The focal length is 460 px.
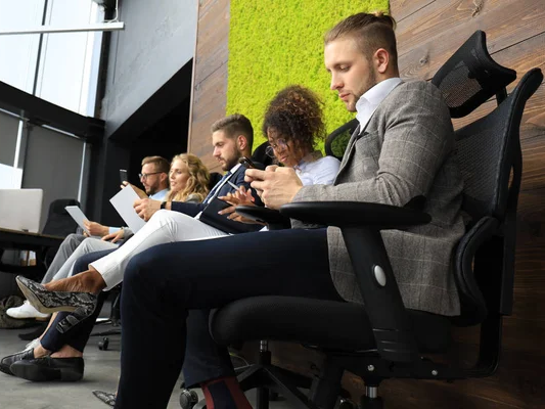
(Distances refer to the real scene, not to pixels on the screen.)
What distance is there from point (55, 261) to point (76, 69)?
546 cm

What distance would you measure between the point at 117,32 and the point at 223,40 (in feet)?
17.4

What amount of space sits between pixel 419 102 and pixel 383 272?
0.36 meters

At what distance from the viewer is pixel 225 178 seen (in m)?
1.90

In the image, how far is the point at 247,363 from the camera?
2178mm

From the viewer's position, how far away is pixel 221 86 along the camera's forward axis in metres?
2.82

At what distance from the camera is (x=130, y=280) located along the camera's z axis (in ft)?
2.65

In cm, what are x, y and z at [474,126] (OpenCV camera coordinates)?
(42, -16, 95)

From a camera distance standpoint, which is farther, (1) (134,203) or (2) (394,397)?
(1) (134,203)

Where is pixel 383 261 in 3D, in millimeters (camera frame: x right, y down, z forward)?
(168, 86, 695)

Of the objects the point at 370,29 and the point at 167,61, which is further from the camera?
the point at 167,61

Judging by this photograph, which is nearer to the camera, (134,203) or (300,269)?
(300,269)

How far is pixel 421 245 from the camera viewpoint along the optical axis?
769mm

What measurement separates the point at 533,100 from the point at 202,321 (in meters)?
1.06

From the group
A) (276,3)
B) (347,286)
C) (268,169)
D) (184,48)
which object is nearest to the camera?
(347,286)

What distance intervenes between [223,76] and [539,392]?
2.31 metres

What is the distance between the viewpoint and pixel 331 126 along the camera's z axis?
1.89 metres

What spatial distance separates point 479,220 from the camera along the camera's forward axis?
807 millimetres

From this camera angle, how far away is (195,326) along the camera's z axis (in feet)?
4.35

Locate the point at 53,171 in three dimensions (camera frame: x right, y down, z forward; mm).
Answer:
(-3249, -493, 6858)

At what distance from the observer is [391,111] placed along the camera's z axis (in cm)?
90

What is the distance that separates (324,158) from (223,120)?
29.3 inches

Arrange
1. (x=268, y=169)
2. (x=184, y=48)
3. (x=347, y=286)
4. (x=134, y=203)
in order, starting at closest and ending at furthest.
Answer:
(x=347, y=286)
(x=268, y=169)
(x=134, y=203)
(x=184, y=48)
